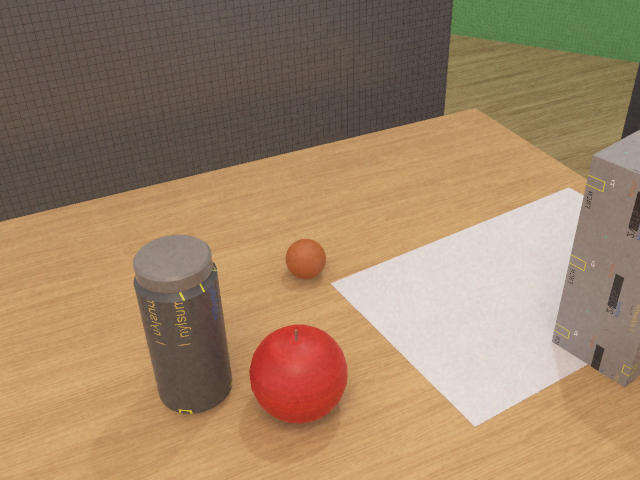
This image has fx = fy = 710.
Compute the depth of the ball at <305, 258> in camera coordinates. Use a full sentence.
In this image, the depth of the ball at <305, 258> is roughly 28.6 inches.
What's the camera depth reading for the surface at <633, 253>? Use a full sentence.
The distance from the camera to the surface at <633, 253> is 21.9 inches.
Give me the range from the camera to the jar at <183, 322>. Use a full sentence.
The camera is separated from the jar at <183, 322> by 21.3 inches.
Tell me which of the surface at <292, 131> and the surface at <440, 359> sits nearer to the lens. Use a full sentence.
From the camera's viewpoint, the closer of the surface at <292, 131> and the surface at <440, 359> is the surface at <440, 359>.
